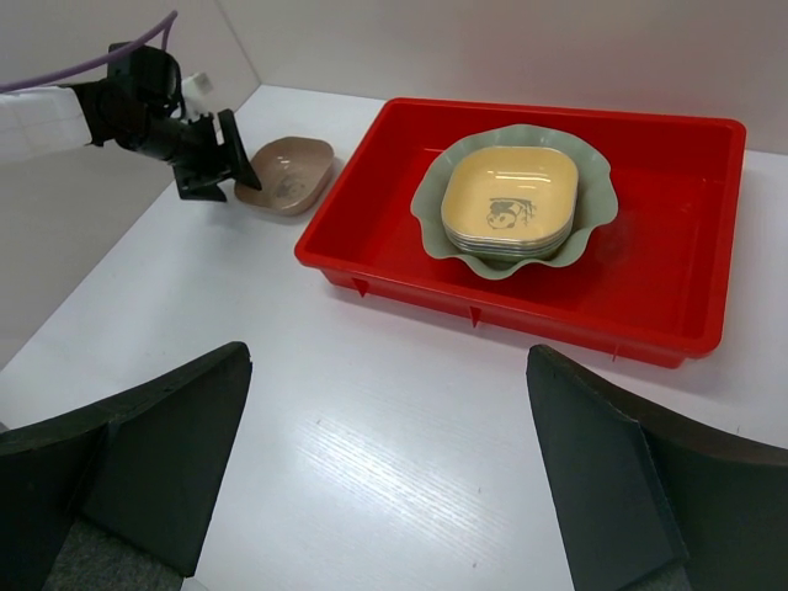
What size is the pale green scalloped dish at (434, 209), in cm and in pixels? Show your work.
Real size ≈ 21.4 cm
Opposite edges: (418, 220), (610, 180)
Apparent size = sqrt((610 - 418)^2 + (220 - 180)^2) = 196 px
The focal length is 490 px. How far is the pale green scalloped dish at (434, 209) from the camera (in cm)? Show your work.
Distance = focal length * real size / apparent size = 490 * 21.4 / 196 = 53.5 cm
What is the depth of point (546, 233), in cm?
53.3
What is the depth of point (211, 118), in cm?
65.6
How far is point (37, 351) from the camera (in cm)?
68.1
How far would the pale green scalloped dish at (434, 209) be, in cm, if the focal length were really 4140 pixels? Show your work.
Distance = focal length * real size / apparent size = 4140 * 21.4 / 196 = 452.0 cm
